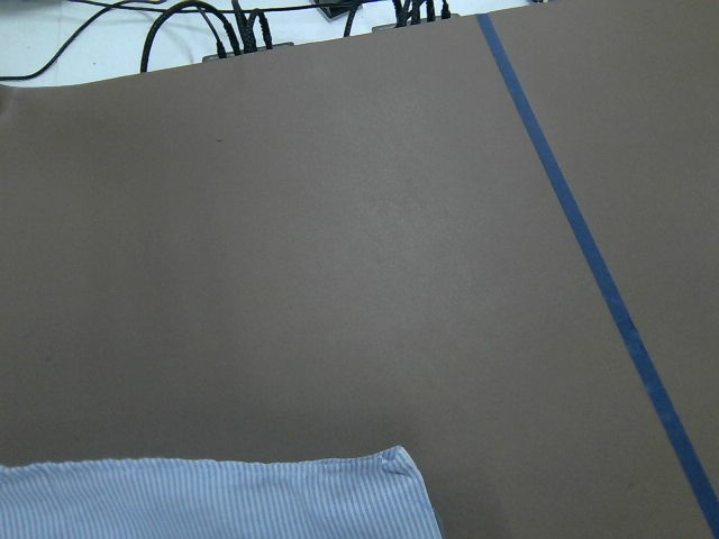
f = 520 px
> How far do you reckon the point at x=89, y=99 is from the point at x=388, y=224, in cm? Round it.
24 cm.
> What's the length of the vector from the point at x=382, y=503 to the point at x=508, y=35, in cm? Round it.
35 cm.
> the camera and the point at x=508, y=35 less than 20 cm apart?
No.
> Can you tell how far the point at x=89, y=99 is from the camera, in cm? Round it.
38 cm.
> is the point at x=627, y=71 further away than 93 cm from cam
No.
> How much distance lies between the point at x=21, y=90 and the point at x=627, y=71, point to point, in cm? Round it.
45 cm.
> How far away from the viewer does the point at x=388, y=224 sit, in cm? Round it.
33 cm.
